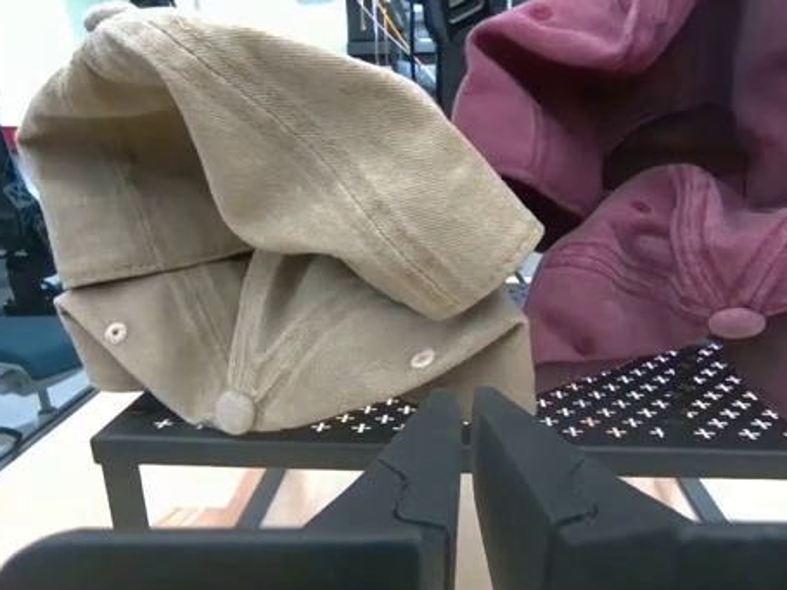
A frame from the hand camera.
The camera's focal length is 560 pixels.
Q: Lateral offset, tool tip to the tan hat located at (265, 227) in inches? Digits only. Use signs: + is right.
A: -2.5
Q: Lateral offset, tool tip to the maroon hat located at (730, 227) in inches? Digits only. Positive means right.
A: 4.3
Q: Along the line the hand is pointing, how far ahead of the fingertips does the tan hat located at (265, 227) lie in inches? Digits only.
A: 3.7
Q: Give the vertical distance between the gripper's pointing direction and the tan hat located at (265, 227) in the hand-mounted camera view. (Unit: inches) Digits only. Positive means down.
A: -0.6
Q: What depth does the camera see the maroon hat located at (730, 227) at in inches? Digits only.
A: 8.3
